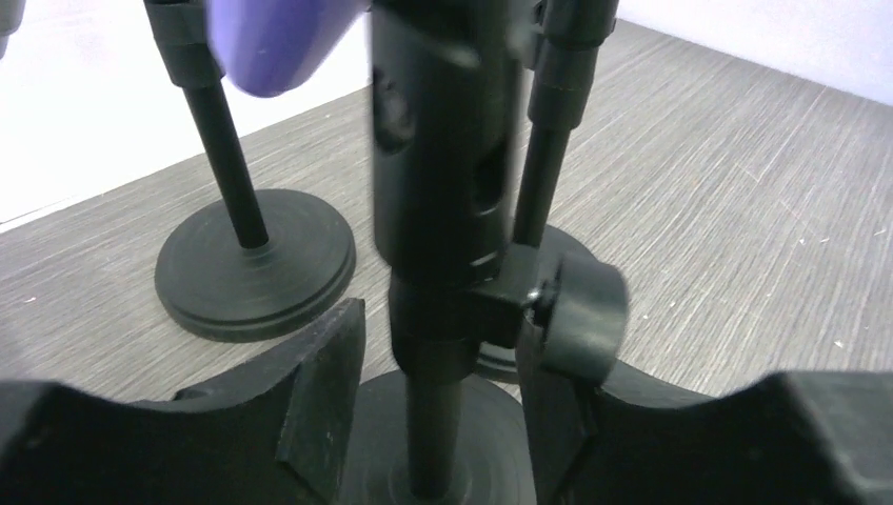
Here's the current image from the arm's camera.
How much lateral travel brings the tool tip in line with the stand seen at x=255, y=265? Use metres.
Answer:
0.103m to the left
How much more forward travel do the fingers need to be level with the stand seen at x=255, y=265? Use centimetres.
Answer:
7.4cm
